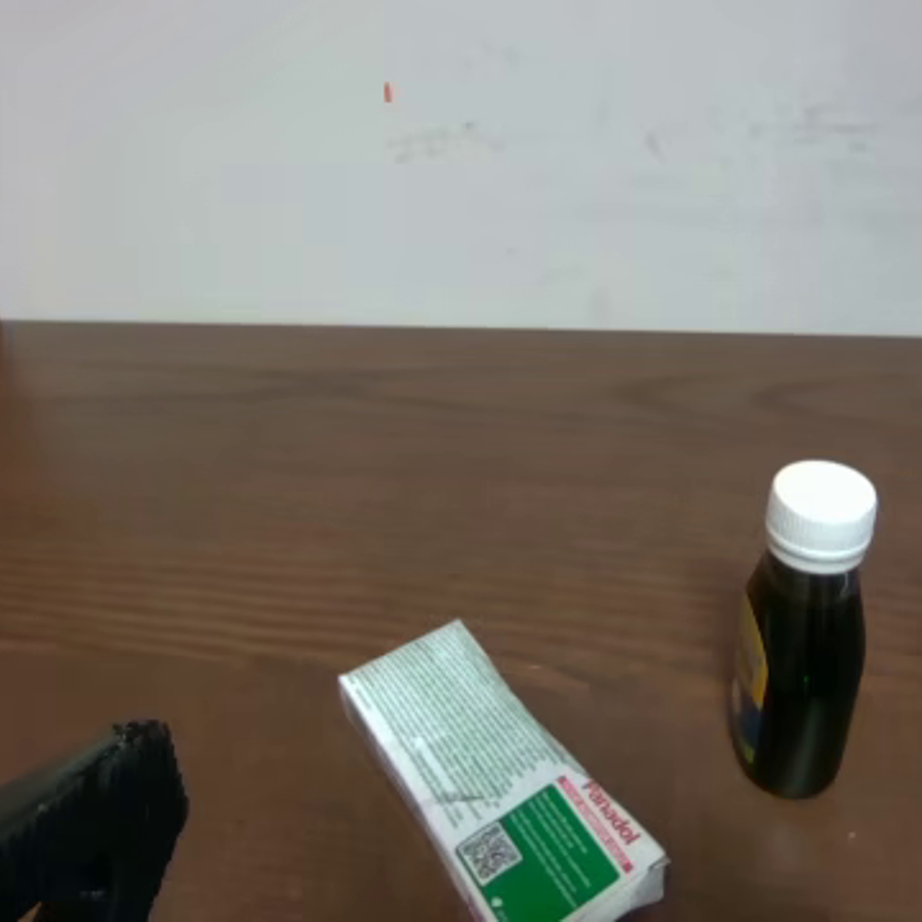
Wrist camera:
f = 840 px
- Looking at the small dark bottle, how wide is it?
- 3.7cm
- depth from camera for the green-and-white carton
- 22.9cm
- How far from the camera would you say the small dark bottle is?
- 24.3cm
